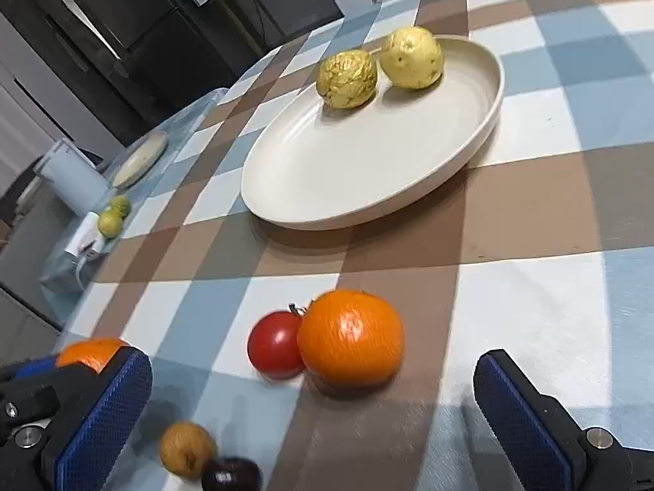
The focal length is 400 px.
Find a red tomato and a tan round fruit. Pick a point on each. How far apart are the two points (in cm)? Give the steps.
Red tomato: at (276, 344), depth ≈ 17.0 cm
Tan round fruit: at (187, 448), depth ≈ 16.0 cm
Gap in the image plane ≈ 6.6 cm
Depth gap = 17.0 - 16.0 = 1.0 cm
Total distance = √(gap in the image plane² + depth gap²) = √(6.6² + 1.0²) = 6.7 cm
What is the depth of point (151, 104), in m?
2.45
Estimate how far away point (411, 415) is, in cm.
14.0
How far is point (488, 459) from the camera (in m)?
0.11
